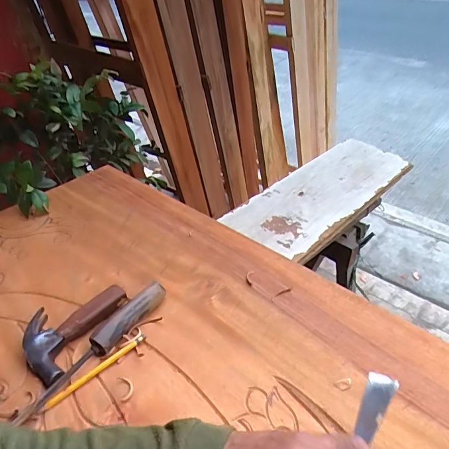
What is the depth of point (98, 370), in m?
0.469
